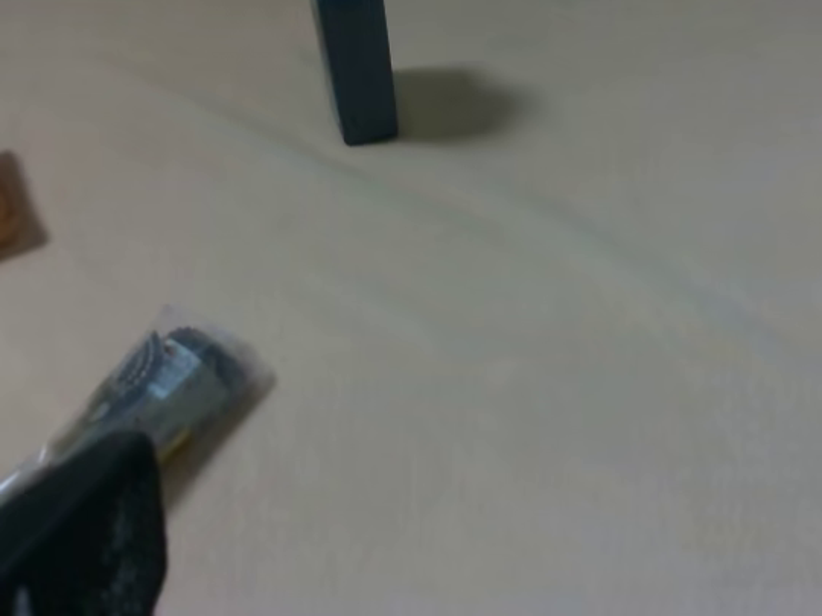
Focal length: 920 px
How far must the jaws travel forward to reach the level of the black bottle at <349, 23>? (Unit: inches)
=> 15 in
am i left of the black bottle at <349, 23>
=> no
